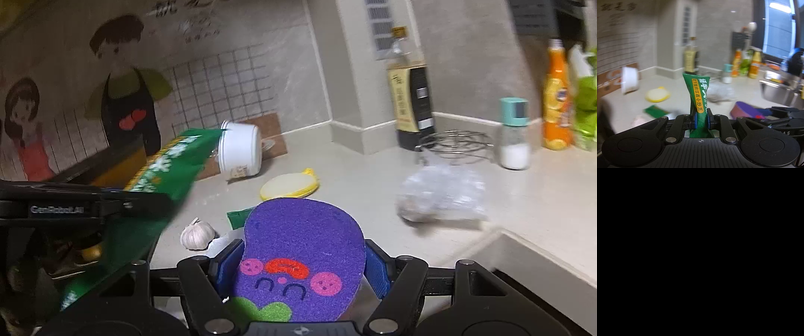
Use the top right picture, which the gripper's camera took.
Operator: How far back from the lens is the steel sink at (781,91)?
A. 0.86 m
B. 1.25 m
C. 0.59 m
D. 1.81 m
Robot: C. 0.59 m
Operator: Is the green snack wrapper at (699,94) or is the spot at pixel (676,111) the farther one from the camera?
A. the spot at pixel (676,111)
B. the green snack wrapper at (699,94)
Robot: A. the spot at pixel (676,111)
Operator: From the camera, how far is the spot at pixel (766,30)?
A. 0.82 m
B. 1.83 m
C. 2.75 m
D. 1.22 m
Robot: A. 0.82 m
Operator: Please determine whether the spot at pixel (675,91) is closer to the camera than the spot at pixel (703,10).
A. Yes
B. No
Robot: A. Yes
